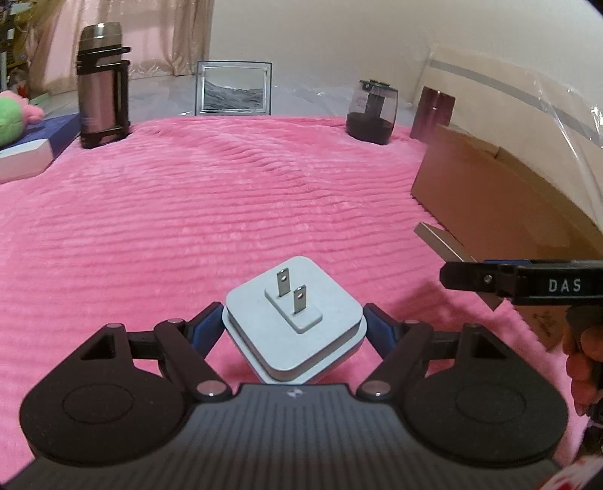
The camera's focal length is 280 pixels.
real distance the spot at (328, 336) to the spot at (401, 98) ... 174.0 cm
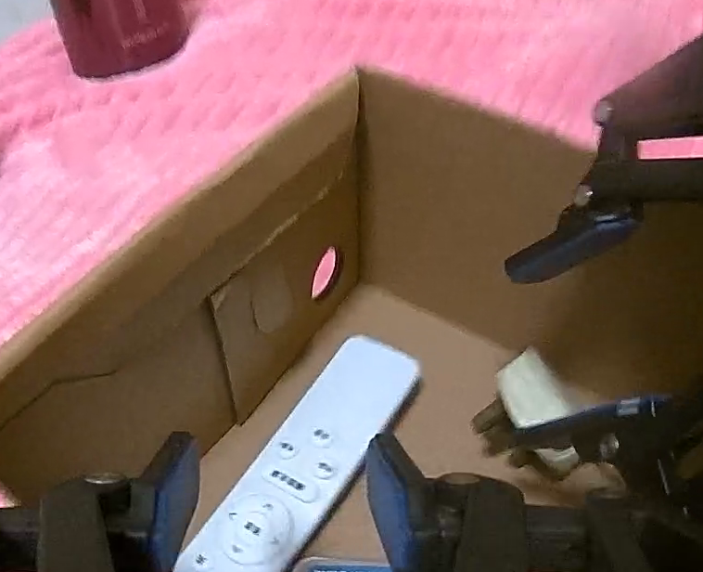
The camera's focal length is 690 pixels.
real distance the spot at (327, 449) to the spot at (693, 409) ... 15.5 cm
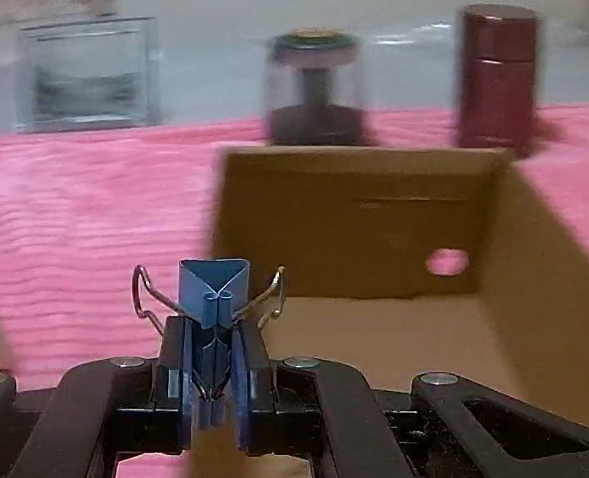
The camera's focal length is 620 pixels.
real distance the spot at (309, 305) to the spot at (533, 84) ... 44.0 cm
